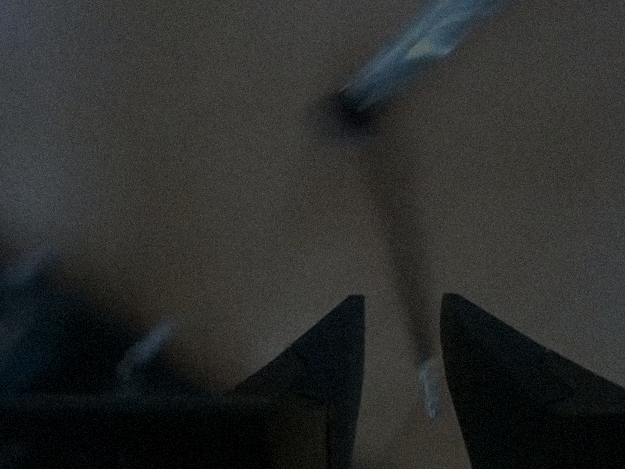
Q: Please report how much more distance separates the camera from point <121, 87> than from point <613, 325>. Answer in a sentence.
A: Point <121, 87> is more remote from the camera than point <613, 325> by 71 mm.
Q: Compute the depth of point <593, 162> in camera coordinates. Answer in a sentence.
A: The distance between the lens and point <593, 162> is 144 mm.
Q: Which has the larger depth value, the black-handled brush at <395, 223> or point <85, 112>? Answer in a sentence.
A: Depth comparison of the black-handled brush at <395, 223> and point <85, 112>: the farther is point <85, 112>.
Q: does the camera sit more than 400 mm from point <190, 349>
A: No.
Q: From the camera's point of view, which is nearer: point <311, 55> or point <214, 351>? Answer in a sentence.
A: Between point <311, 55> and point <214, 351>, the one closer to the camera is point <311, 55>.
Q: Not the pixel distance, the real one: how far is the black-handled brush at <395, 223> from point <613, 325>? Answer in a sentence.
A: Between the black-handled brush at <395, 223> and point <613, 325>, the distance is 100 mm.
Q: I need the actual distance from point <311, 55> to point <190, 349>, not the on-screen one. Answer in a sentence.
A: Point <311, 55> and point <190, 349> are 216 mm apart.
